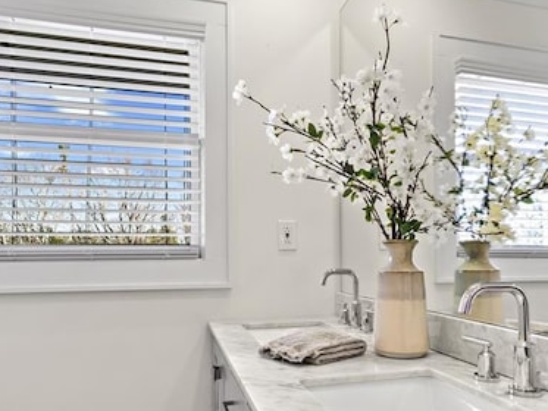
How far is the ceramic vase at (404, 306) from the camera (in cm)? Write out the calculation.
Edges: (401, 239), (401, 358)
Real size ≈ 32.4 cm
Size in pixels = 358 - 239 = 119 px
Focal length ≈ 510 px
Depth = focal length × real size / size in pixels = 510 × 32.4 / 119 = 138.9 cm
